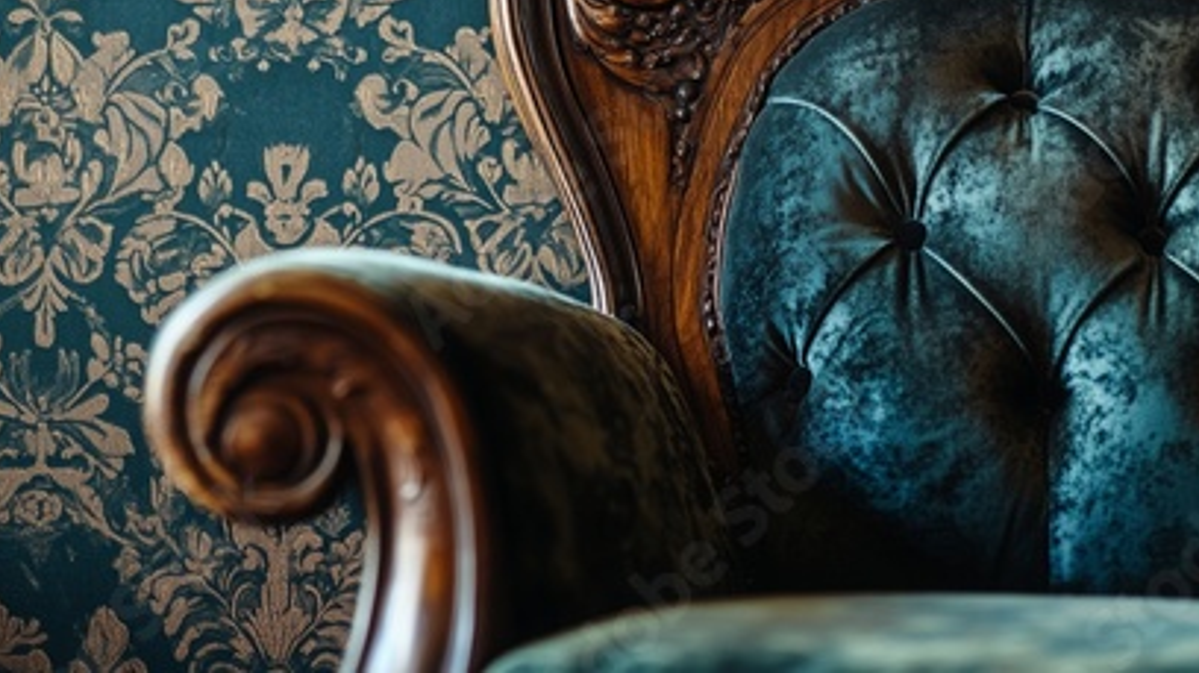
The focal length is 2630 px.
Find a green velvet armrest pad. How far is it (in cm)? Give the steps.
Position in the image: (536, 433)
Edges: (295, 251), (724, 586)
Apparent span = √((724 − 295)² + (586 − 251)²) = 544 px
True span ≈ 28.0 cm
Distance = focal length × true span / apparent span = 2630 × 28.0 / 544 = 135.4 cm
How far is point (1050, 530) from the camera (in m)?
1.669
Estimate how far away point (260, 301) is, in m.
1.266
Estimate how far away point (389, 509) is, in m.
1.289
